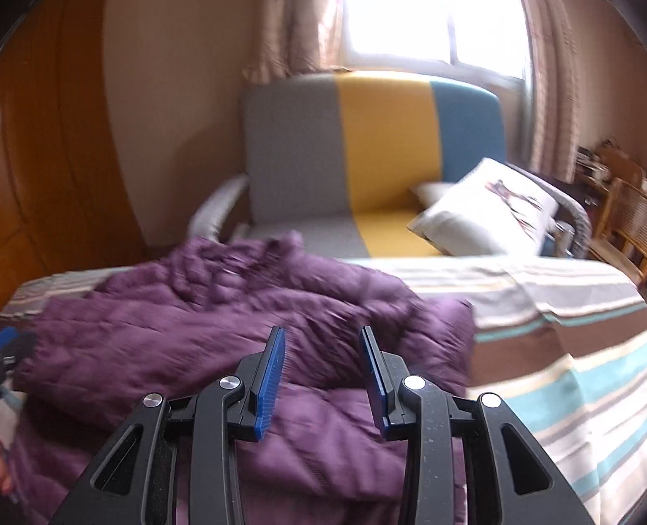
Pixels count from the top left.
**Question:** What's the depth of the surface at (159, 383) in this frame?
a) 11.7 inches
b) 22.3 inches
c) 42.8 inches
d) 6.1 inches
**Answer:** d

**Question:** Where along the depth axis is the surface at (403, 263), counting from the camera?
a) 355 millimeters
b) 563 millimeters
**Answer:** a

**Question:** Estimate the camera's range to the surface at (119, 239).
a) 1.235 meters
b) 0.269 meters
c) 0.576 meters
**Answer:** a

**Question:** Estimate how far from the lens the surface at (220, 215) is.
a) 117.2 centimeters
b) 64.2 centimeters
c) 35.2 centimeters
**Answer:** b

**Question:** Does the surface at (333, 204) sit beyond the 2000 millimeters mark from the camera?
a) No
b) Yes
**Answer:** a

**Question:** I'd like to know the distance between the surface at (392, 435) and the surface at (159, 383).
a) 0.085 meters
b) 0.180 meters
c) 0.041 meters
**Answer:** b

